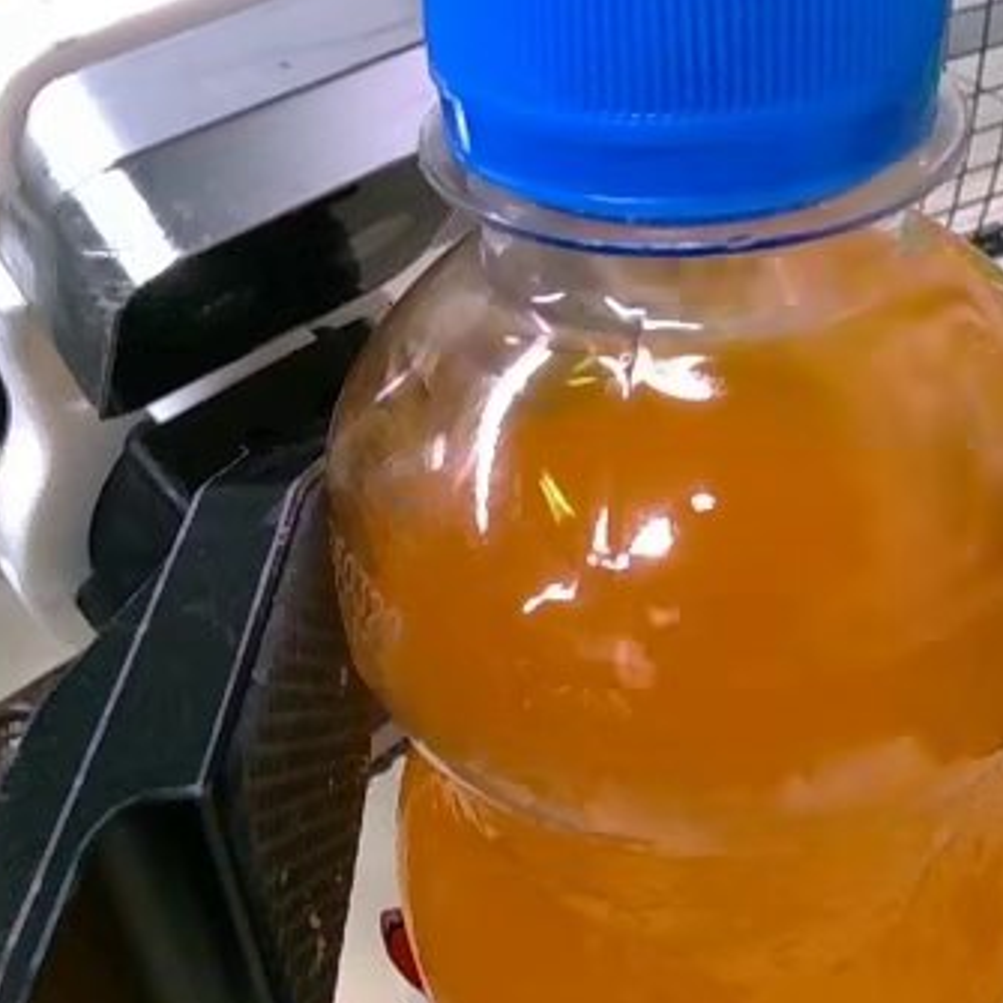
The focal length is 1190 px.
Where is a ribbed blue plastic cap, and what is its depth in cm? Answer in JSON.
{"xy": [693, 10], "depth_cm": 5.6}
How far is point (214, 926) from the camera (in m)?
0.063
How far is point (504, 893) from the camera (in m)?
0.095
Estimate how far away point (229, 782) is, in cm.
6.1
